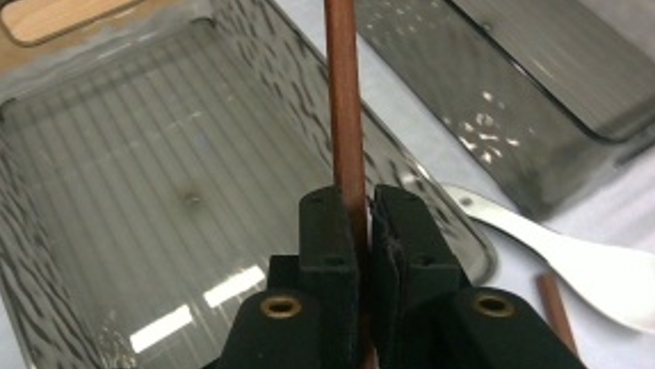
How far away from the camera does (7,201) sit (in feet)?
0.73

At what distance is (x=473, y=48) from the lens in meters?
0.24

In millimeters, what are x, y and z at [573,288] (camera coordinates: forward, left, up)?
(239, -118, -50)

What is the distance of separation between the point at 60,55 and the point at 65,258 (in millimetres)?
132

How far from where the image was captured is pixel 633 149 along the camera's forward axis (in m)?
0.23

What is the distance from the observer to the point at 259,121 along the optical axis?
0.30 meters

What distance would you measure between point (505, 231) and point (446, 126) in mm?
77

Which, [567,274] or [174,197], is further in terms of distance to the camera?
[174,197]

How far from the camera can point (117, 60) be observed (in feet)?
1.06

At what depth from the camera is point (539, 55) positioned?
33.0cm

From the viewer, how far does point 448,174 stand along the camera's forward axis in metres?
0.28

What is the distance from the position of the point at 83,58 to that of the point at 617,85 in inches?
13.27

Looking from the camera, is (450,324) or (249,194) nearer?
(450,324)

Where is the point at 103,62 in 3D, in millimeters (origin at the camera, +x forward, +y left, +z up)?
(321, 145, 79)

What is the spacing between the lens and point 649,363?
0.23 metres

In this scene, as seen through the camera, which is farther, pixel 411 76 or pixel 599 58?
pixel 599 58

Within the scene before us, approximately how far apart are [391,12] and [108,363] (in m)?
0.24

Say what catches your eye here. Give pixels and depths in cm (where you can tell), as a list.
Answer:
- soup spoon (615, 281): 24.4 cm
- bin (112, 201): 26.9 cm
- chopstick (343, 85)
